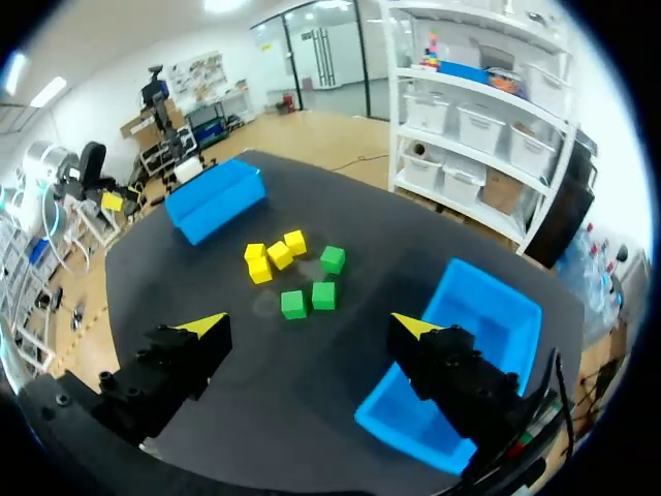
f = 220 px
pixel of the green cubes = x=324, y=297
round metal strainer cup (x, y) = no round metal strainer cup in view
